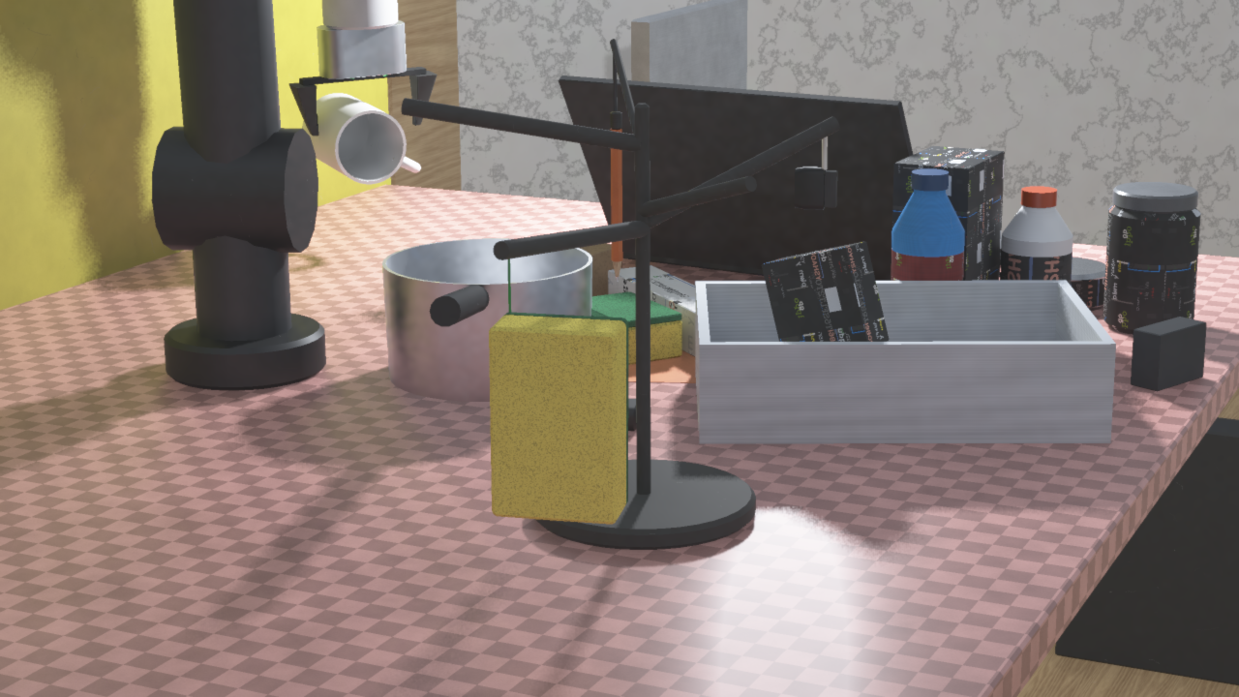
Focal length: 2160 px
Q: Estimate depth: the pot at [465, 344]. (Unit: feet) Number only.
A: 5.5
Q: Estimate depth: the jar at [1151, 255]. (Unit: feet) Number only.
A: 6.1
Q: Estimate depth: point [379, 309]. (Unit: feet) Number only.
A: 6.5
